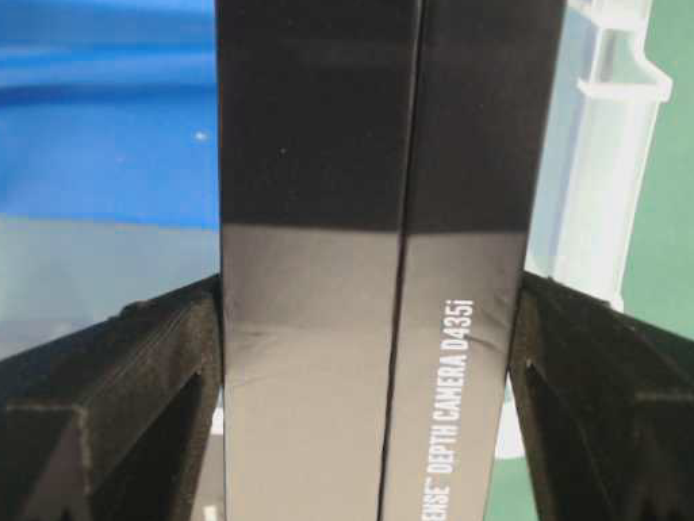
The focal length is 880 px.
> What distance is the point at (x=426, y=149) from the camera at?
About 13.8 cm
> Can you measure the point at (x=192, y=184) to the point at (x=660, y=303)?
About 24.9 cm
> Need the farther of the point at (x=660, y=303) and the point at (x=307, y=159) from the camera.
The point at (x=660, y=303)
